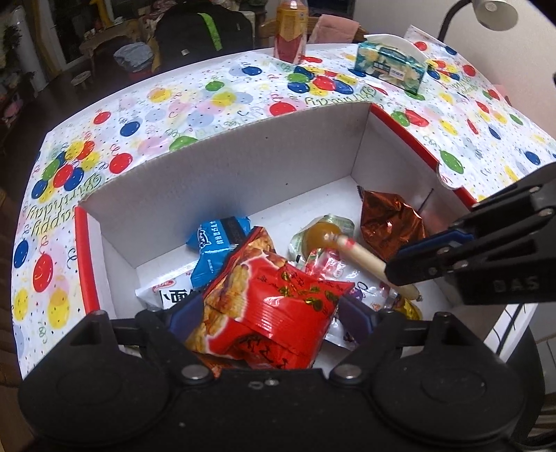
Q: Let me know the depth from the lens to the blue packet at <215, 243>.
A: 19.8 cm
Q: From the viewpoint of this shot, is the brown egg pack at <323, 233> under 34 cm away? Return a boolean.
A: true
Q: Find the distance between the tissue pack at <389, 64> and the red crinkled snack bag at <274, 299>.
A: 55.6 cm
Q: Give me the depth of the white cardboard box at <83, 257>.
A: 12.9 cm
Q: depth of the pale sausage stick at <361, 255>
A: 18.7 cm
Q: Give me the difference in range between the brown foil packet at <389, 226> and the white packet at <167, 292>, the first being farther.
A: 3.1 cm
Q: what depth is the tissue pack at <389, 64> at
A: 42.6 cm
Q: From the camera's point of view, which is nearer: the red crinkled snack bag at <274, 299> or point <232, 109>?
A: the red crinkled snack bag at <274, 299>
